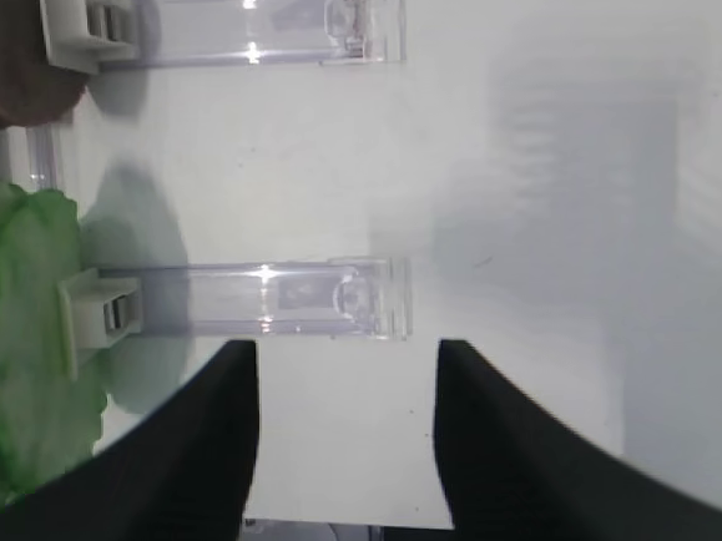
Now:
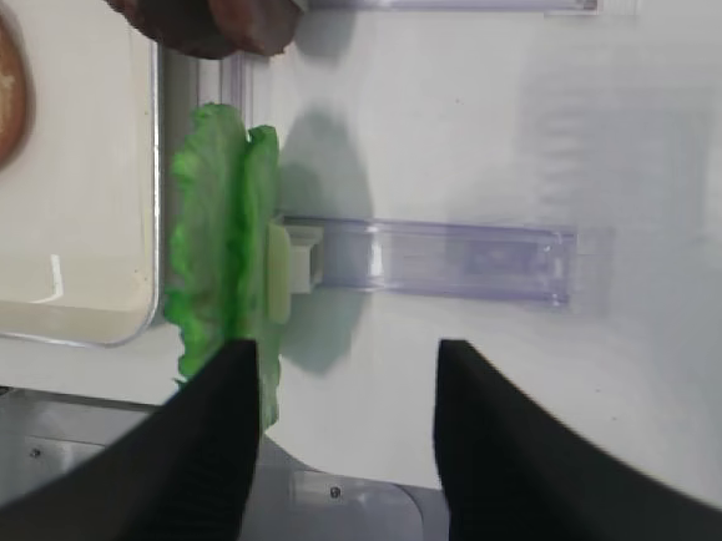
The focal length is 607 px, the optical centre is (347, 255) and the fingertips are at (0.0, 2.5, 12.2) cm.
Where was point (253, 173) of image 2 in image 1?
[6, 241]
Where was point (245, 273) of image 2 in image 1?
out of view
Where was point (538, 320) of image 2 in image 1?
[354, 351]
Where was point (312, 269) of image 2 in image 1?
[118, 321]
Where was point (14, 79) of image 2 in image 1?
out of view
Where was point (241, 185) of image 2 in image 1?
out of view
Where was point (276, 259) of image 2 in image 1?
[65, 318]
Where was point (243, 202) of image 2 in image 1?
out of view
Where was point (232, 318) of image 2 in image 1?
out of view
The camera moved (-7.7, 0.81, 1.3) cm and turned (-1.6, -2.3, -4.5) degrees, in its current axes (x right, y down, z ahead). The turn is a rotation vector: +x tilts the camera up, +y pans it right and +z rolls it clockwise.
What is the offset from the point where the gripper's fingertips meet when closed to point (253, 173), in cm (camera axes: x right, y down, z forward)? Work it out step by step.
Match in image 1: (6, 241)
Lens distortion: small
Corrected for the turn = (6, 241) rotated by (1.6, 2.3, 4.5) degrees = (40, 199)
Parallax in x = 40 − 253 = -213 px
Pixels from centre = 40 − 347 = -307 px
Depth = (focal length × move right − pixels from centre × move ahead) ÷ parallax = (607 × (-7.7) − (-307) × 1.3) ÷ (-213) = (-4673.9 − (-399.1)) ÷ (-213) = -4274.8 ÷ (-213) = 20.1 cm
Right of the camera = (x − centre x) × depth ÷ focal length = (253 − 347) × 20.1 ÷ 607 = -3.1 cm
Down from the camera = (y − centre y) × depth ÷ focal length = (173 − 255) × 20.1 ÷ 607 = -2.7 cm
From the fingertips = (right, down, depth) − fingertips = (-3.1, -2.7, 20.1) − (0.0, 2.5, 12.2) = (-3.1, -5.2, 7.9) cm
Between the fingers? no
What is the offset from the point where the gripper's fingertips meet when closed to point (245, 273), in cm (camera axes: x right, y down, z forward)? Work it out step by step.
Match in image 1: out of view, so can't triangulate
Depth ≈ 19.3 cm
Right of the camera = (x − centre x) × depth ÷ focal length = (245 − 347) × 19.3 ÷ 607 = -3.2 cm
Down from the camera = (y − centre y) × depth ÷ focal length = (273 − 255) × 19.3 ÷ 607 = 0.6 cm
From the fingertips = (right, down, depth) − fingertips = (-3.2, 0.6, 19.3) − (0.0, 2.5, 12.2) = (-3.2, -1.9, 7.1) cm
Between the fingers? no
